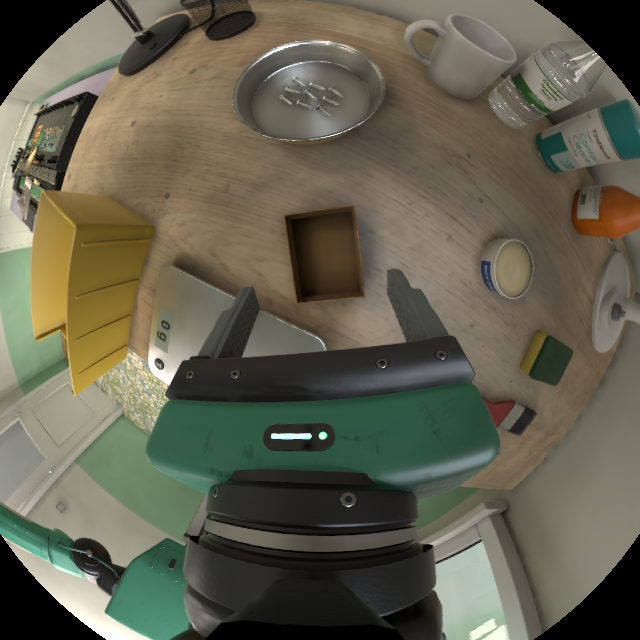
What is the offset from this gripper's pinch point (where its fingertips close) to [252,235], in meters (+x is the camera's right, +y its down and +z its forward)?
(-0.071, -0.067, 0.063)

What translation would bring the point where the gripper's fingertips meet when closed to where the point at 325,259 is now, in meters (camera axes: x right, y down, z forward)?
(0.005, -0.039, 0.064)

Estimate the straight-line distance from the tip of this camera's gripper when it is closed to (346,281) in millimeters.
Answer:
76

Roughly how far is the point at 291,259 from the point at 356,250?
66 millimetres

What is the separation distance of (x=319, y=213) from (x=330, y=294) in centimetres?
8.1

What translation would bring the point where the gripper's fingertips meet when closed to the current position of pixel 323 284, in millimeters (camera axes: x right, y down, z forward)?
(3, -14, 71)

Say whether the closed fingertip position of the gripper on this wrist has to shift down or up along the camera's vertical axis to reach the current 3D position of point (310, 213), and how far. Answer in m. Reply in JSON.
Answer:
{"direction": "up", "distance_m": 0.075}

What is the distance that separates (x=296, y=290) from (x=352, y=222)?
8.8 centimetres

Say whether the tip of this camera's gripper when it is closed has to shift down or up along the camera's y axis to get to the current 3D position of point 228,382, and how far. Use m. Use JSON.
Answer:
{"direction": "down", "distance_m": 0.044}

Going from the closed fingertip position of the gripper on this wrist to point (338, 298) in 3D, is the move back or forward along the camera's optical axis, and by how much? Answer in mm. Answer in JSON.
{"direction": "forward", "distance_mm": 47}

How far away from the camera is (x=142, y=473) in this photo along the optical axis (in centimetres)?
129.4

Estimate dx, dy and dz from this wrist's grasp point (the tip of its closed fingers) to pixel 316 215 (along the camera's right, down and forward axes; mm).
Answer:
(-4, -81, 49)

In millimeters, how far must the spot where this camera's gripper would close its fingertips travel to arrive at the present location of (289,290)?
85

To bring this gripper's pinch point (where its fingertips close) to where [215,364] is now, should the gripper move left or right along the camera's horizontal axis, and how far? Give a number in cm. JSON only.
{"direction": "left", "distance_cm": 4.0}

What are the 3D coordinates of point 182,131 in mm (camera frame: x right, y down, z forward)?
(-175, -239, 188)

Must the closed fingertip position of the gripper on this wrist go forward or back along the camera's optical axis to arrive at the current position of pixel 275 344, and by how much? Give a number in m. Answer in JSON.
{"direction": "forward", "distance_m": 0.077}

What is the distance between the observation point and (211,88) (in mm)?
167

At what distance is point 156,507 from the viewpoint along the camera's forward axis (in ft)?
3.64

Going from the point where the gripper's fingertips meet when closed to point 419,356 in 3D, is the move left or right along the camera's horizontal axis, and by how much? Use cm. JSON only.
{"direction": "right", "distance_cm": 3.3}

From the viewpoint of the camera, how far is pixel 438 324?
3.91 inches
